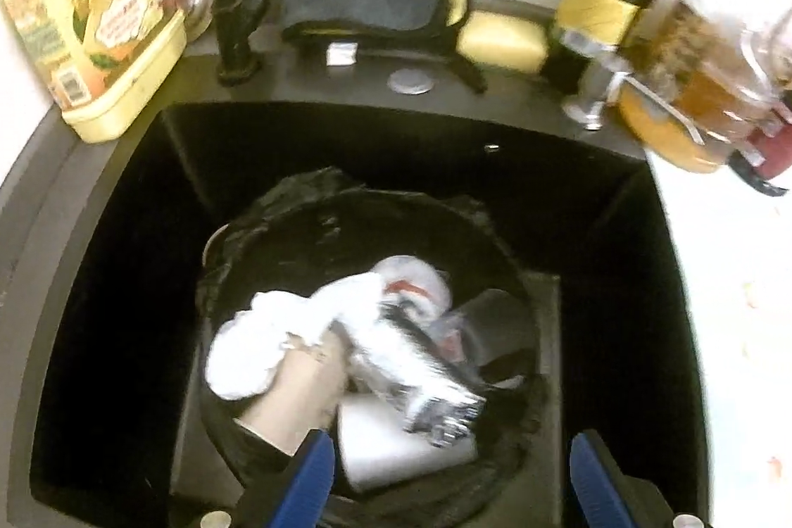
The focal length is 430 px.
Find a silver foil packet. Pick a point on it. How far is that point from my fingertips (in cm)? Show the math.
Where the fingertips would meet: at (455, 440), depth ≈ 13.1 cm
Silver foil packet: at (400, 364), depth ≈ 26.3 cm
Ahead = object depth - fingertip depth = 26.3 - 13.1 = 13.2 cm
Right of the fingertips ≈ -3.3 cm
Down from the fingertips ≈ -1.2 cm
Distance = √(ahead² + right² + down²) = √(13.2² + (-3.3)² + (-1.2)²) = 13.7 cm
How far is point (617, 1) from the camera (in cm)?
23.4
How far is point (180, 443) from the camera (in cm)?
33.5
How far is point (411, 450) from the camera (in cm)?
28.5
